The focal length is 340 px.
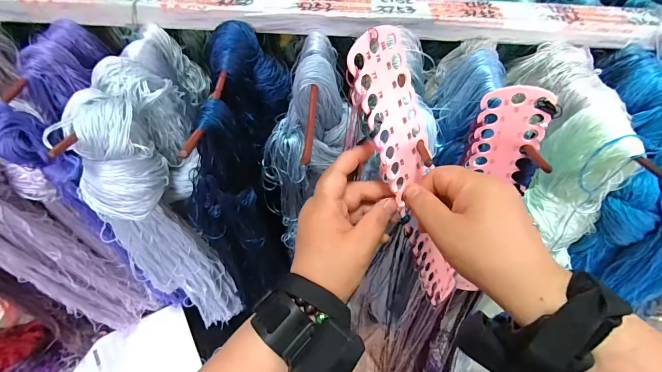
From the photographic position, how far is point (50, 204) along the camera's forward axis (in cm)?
45.0

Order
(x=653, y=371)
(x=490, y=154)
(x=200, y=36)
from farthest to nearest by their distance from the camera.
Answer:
(x=200, y=36) → (x=490, y=154) → (x=653, y=371)

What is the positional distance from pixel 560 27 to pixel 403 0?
0.637 ft

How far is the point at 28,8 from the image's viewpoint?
389mm

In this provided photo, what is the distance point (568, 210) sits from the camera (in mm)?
381

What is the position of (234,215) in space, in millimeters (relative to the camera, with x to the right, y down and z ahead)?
(-114, 34, 397)

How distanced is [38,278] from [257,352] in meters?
0.432

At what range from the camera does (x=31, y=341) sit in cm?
72.0

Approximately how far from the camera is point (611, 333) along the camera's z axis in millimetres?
199

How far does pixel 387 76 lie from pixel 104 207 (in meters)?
0.313

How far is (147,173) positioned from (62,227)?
0.257 meters

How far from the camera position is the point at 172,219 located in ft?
1.331

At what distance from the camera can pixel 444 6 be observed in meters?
0.417

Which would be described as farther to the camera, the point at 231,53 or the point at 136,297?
the point at 136,297

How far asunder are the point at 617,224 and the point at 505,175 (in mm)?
168

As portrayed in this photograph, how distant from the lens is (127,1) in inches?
15.38

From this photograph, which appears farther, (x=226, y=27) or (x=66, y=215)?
(x=66, y=215)

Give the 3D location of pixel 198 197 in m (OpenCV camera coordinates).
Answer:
(-0.147, 0.013, 0.373)

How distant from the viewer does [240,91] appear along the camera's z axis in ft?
1.288

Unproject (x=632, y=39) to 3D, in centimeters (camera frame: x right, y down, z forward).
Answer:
(37.9, -18.4, 42.1)

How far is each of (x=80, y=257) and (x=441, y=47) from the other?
0.613 meters

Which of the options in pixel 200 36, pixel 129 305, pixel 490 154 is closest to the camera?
pixel 490 154

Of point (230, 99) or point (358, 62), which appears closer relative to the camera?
point (358, 62)
